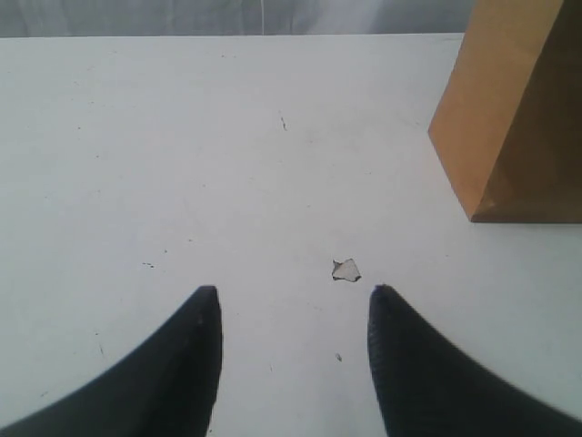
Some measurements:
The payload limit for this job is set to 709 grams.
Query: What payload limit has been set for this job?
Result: The payload limit is 709 grams.
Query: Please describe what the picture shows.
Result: The picture shows a scuffed white surface with a small pale patch or scrap near its middle, a brown box at the upper right, and two dark gripper fingers in the foreground.
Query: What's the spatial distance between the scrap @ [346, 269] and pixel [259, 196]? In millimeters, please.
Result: 113 millimeters.
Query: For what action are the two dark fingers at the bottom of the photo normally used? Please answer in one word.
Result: Gripping
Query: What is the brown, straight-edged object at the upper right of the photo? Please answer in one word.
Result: Box
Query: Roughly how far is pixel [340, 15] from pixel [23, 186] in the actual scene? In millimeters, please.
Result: 535 millimeters.
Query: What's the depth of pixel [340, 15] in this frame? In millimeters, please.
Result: 726 millimeters.
